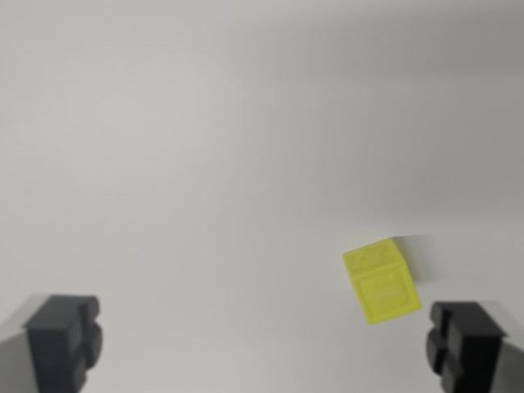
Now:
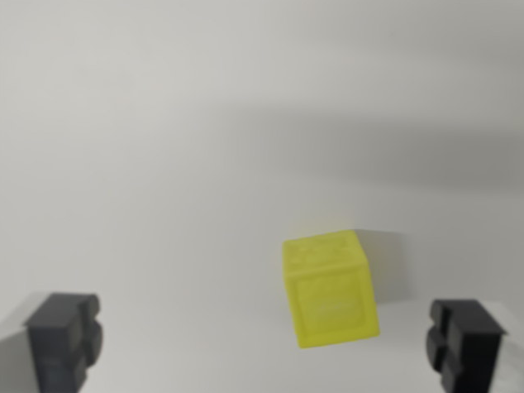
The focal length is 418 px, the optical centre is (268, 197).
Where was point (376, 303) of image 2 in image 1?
[416, 286]
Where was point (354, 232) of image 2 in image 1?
[392, 239]
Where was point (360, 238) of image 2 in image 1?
[397, 243]
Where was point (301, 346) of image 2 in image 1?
[369, 323]
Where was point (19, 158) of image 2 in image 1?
[159, 227]
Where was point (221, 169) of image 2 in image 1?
[292, 212]
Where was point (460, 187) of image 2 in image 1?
[462, 196]
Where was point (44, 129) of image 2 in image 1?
[173, 206]
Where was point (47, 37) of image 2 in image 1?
[169, 148]
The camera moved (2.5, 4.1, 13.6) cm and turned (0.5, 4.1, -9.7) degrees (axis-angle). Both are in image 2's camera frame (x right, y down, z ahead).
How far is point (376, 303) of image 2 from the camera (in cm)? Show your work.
Same point in image 1: (416, 286)
Lens distortion: small
Corrected for the turn = (416, 286) rotated by (-0.5, -4.1, 9.7) degrees = (367, 309)
Parallax in x = 367 − 376 = -9 px, too small to triangulate
Depth by eye ≈ 32.4 cm
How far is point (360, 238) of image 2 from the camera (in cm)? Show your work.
Same point in image 1: (397, 243)
Lens distortion: small
Corrected for the turn = (397, 243) rotated by (-0.5, -4.1, 9.7) degrees = (356, 264)
Parallax in y = 264 − 238 = 26 px
Pixels from centre = 264 − 197 = 67 px
Depth = (focal length × move down − pixels from centre × move ahead) / parallax = (418 × 4.1 − 67 × 13.6) / 26 = (1713.8 − 911.2) / 26 = 802.6 / 26 = 30.9 cm
